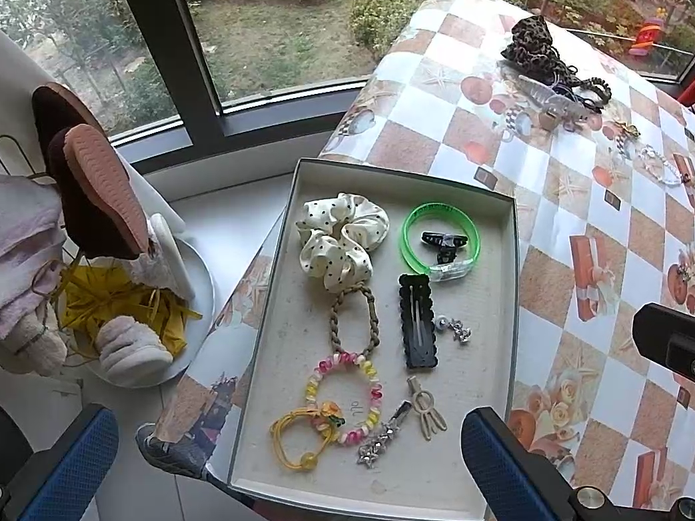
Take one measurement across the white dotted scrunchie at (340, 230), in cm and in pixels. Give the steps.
Physical span ≈ 6.7 cm
Opposite edges: (295, 225), (369, 252)
Span in pixels = √((369 − 295)² + (252 − 225)²) = 79 px
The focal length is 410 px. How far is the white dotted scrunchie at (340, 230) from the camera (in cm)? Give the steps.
Distance from the camera = focal length × physical span ÷ span in pixels = 410 × 6.7 ÷ 79 = 34.8 cm
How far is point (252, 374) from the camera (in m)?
0.314
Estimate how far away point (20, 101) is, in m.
0.464
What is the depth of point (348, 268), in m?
0.332
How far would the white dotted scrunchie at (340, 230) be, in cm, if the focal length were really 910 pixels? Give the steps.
Distance from the camera = focal length × physical span ÷ span in pixels = 910 × 6.7 ÷ 79 = 77.2 cm
